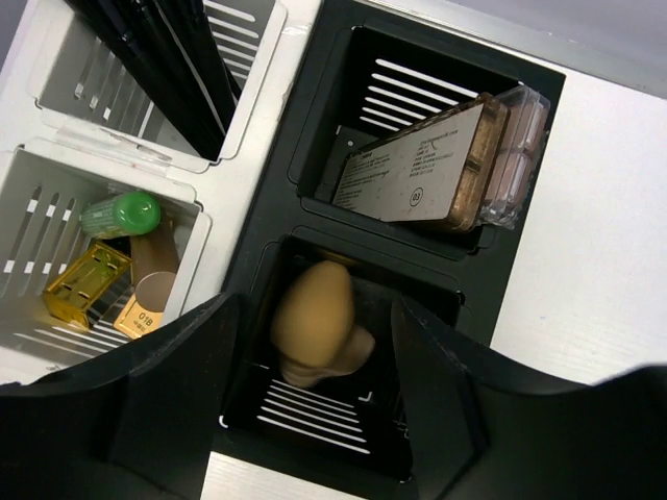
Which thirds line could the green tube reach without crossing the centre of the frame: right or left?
left

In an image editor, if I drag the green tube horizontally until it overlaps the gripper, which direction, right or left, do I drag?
right

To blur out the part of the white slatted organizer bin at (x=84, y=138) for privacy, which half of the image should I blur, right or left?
left

